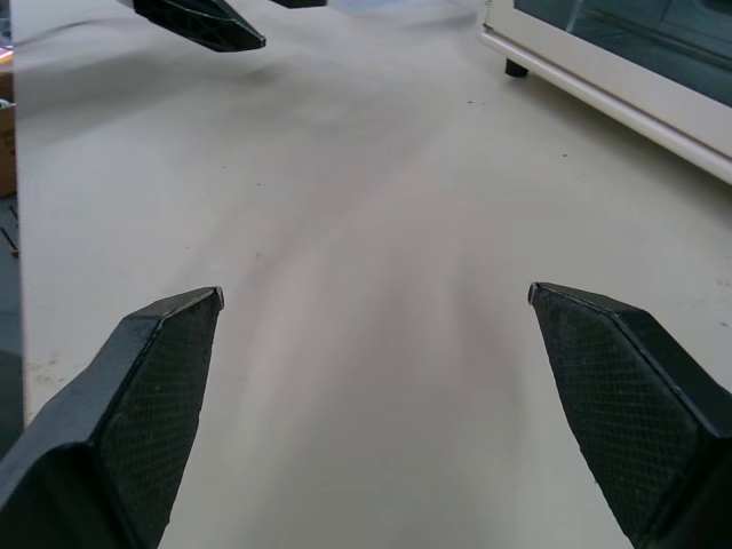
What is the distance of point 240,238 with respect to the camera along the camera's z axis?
7.54 inches

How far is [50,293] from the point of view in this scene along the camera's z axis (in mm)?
168

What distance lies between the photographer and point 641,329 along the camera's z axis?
7.0cm

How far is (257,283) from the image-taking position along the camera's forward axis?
0.175 m

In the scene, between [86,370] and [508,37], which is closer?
[86,370]

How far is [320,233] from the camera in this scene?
0.195m

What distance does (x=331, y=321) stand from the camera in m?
0.163

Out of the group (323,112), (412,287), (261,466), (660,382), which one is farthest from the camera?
(323,112)

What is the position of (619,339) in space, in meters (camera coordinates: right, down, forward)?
(0.041, 0.010, 0.071)

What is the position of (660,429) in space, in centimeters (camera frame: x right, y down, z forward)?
(4.2, 2.2, 6.2)

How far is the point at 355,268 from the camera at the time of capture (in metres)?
0.182

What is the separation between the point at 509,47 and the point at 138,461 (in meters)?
0.307

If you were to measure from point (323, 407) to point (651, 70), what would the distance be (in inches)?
8.94

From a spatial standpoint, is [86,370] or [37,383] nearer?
[86,370]

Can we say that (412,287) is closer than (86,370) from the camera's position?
No

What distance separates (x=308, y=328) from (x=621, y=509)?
0.363ft

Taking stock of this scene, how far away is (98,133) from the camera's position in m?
0.242

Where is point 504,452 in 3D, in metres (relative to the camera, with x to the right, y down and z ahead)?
(0.040, 0.050, 0.125)

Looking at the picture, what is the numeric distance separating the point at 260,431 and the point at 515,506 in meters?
0.072

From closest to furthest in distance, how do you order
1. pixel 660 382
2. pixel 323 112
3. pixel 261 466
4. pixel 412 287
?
1. pixel 660 382
2. pixel 261 466
3. pixel 412 287
4. pixel 323 112

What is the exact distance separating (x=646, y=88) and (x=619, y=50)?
0.026 metres

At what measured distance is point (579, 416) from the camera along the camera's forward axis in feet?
0.268
